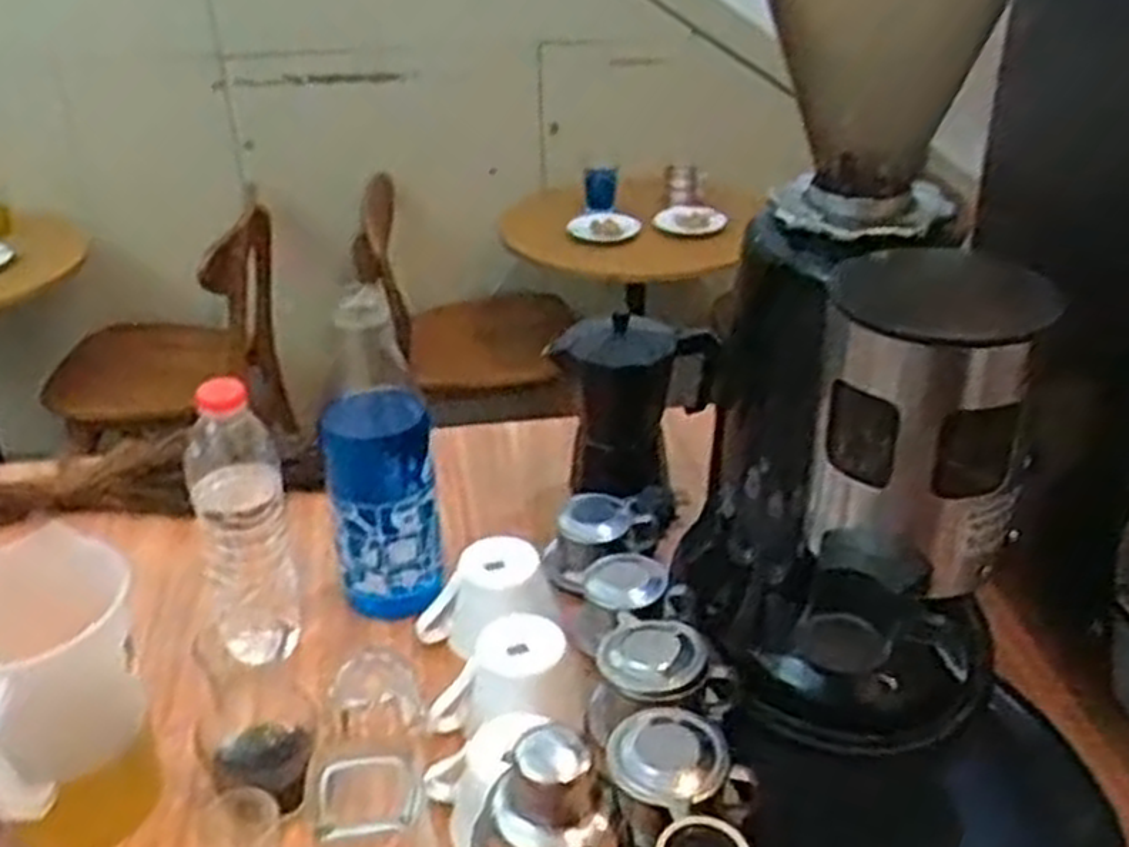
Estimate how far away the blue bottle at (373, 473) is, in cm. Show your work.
Endpoints: (356, 284), (399, 619)
True size ≈ 25.1 cm
Size in the image = √((399 − 356)² + (619 − 284)²) = 338 px
Focal length ≈ 1110 px
Distance from the camera = focal length × true size ÷ size in the image = 1110 × 25.1 ÷ 338 = 82.4 cm
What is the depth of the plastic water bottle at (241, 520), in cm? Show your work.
Endpoints: (216, 376), (265, 664)
True size ≈ 20.7 cm
Size in the image = √((265 − 216)² + (664 − 376)²) = 292 px
Distance from the camera = focal length × true size ÷ size in the image = 1110 × 20.7 ÷ 292 = 78.7 cm
